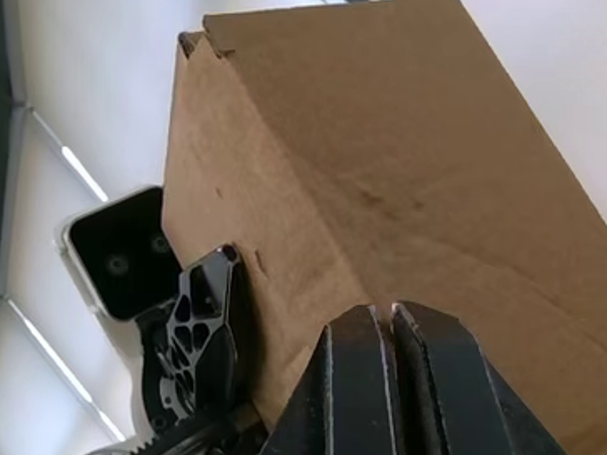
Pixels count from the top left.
Point to the box, then give the depth in centimetres. If it isn't there, say NOT_FOUND.

377,177, 12.4 cm

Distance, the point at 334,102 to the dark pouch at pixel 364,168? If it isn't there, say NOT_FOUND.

NOT_FOUND

